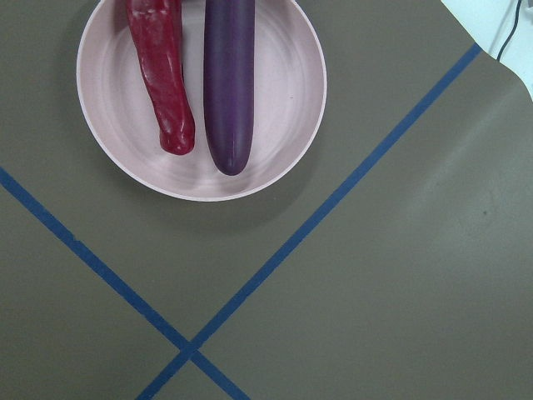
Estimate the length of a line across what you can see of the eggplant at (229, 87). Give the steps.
Actual span ≈ 3.9 cm
Edge pixels: (203, 87), (253, 88)
Span in the image = √((253 - 203)² + (88 - 87)²) = 50 px
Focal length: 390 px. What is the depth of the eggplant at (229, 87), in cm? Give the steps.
Distance = focal length × actual span / span in the image = 390 × 3.9 / 50 = 30.4 cm
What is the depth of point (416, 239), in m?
0.365
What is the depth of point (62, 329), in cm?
31.7
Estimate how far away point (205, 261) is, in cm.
33.4
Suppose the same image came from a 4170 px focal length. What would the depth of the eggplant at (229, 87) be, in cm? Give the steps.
Distance = focal length × actual span / span in the image = 4170 × 3.9 / 50 = 325.3 cm
